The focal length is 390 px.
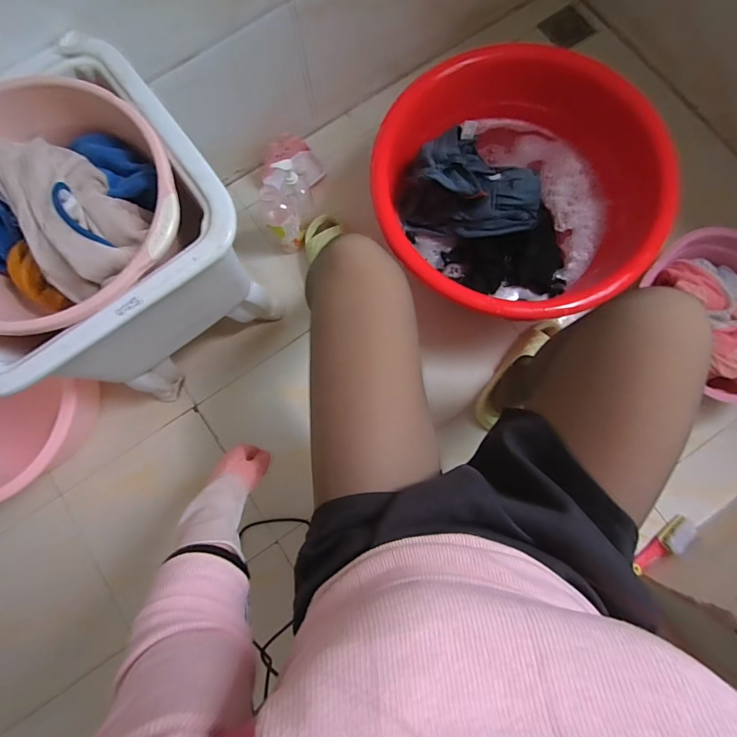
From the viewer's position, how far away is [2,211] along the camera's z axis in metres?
0.54

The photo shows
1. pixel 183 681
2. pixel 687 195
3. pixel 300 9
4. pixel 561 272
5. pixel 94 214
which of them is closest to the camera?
pixel 183 681

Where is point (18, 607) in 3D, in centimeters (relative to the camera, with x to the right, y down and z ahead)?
(-74.0, 50.5, 82.7)

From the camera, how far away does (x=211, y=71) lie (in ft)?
2.27

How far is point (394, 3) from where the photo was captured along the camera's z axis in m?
0.83

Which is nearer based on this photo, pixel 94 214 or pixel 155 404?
pixel 94 214

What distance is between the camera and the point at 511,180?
0.76 meters

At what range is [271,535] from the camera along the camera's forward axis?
81.6 cm

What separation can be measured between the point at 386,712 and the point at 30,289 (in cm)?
66.9

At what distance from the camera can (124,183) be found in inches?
21.85

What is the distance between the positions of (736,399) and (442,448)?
57.3 centimetres

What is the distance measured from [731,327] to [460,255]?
0.52 m

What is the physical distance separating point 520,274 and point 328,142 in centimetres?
57.7

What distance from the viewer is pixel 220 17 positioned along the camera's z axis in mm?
632

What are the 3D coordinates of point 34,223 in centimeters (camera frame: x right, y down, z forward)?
(-42.0, -18.3, 49.2)

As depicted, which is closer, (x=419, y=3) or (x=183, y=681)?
(x=183, y=681)

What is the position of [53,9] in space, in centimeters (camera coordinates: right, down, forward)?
(-42.3, -48.3, 52.5)

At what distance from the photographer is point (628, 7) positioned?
36.60 inches

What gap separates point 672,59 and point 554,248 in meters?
0.59

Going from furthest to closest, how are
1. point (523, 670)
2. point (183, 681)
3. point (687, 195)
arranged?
point (687, 195) → point (183, 681) → point (523, 670)

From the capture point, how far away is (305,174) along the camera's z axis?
3.085 feet

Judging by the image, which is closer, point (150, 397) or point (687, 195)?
point (150, 397)
